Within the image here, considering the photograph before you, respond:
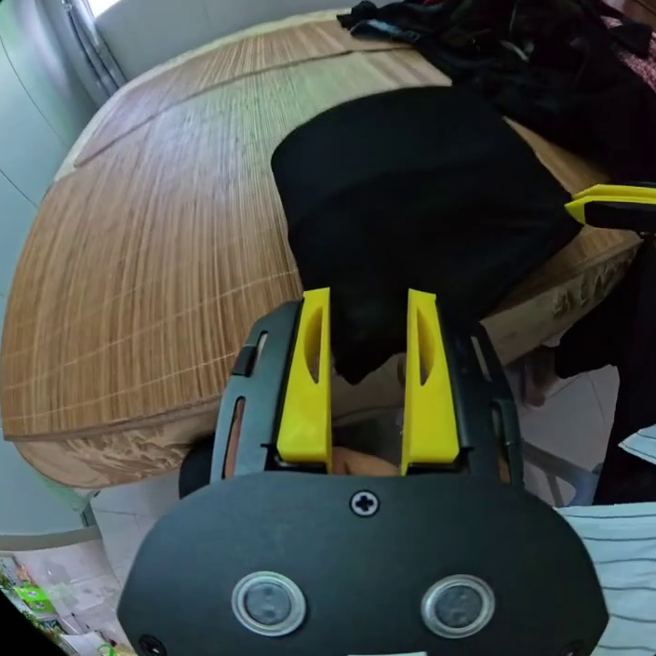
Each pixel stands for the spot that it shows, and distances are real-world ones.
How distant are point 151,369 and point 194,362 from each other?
0.071 metres

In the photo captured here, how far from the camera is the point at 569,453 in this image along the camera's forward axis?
0.624m

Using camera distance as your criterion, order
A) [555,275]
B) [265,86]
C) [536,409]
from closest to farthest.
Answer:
[555,275] < [265,86] < [536,409]

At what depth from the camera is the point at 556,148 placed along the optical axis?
29.1 cm

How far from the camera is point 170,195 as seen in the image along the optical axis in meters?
0.375

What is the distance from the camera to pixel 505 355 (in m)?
0.303

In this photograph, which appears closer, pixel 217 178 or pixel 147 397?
pixel 147 397

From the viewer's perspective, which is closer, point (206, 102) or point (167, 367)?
point (167, 367)

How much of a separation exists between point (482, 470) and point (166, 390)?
31.5cm

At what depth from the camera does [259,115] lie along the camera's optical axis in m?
0.407

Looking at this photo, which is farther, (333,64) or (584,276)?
(333,64)

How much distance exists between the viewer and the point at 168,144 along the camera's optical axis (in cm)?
43.9

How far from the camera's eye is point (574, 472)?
315 millimetres

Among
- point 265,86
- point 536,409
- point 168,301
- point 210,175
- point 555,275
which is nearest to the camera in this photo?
point 555,275

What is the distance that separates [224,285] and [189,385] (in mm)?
120

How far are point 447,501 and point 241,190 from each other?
40.8cm

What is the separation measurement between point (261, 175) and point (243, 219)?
0.086 m

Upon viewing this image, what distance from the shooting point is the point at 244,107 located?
1.407 feet

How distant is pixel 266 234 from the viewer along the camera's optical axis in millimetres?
307

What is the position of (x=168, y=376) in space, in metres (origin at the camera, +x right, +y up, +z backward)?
(-0.185, -0.059, -0.277)

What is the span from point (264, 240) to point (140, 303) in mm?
199

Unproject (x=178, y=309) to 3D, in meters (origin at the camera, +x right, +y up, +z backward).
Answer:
(-0.187, 0.019, -0.300)

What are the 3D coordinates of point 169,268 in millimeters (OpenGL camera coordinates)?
(-221, 75, -324)
